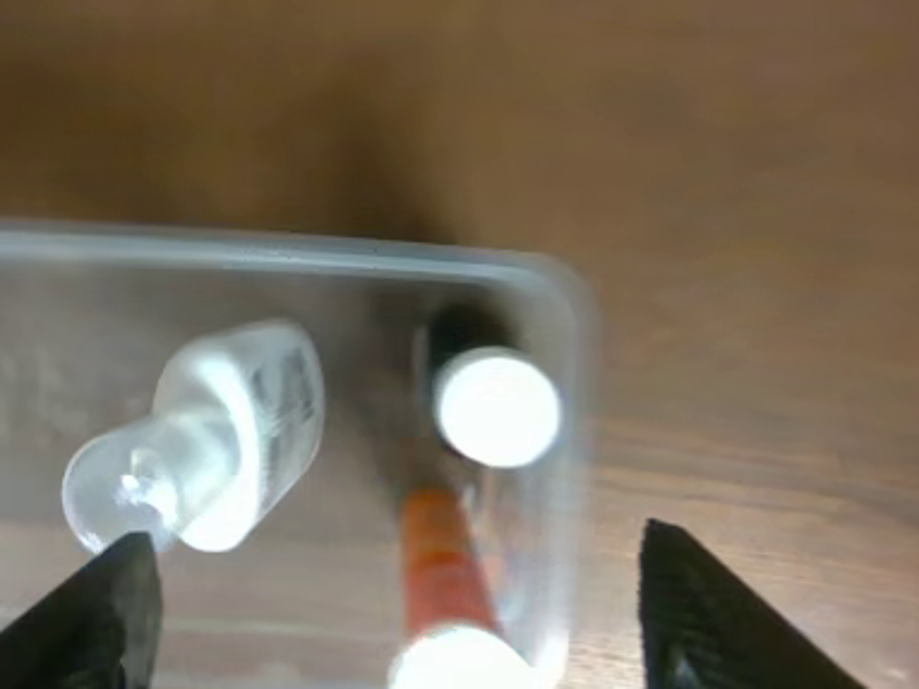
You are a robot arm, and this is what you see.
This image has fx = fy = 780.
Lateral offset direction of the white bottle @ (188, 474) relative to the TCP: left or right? left
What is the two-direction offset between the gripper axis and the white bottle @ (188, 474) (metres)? left by 0.044 metres; down by 0.047 metres
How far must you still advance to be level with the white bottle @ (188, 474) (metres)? approx. 0.080 metres
